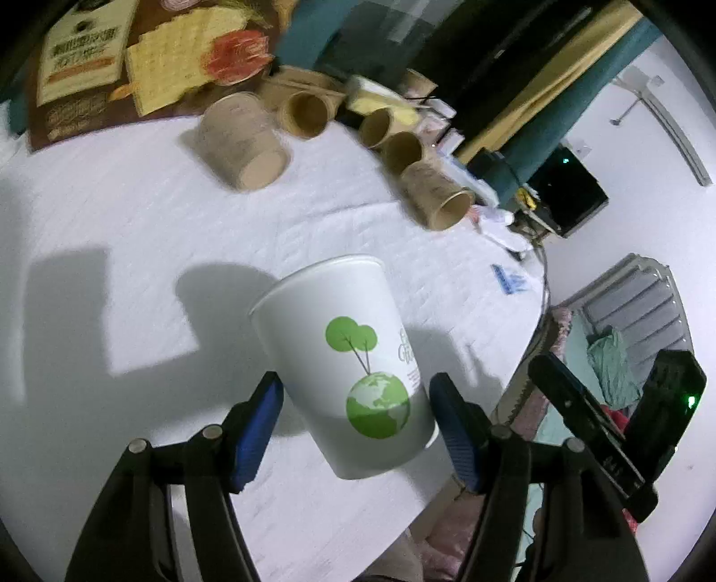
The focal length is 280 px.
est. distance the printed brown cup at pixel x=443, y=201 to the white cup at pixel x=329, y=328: 0.27 meters.
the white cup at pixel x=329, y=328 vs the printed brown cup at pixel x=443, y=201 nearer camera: The white cup.
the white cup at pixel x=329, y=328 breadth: 0.05 meters.
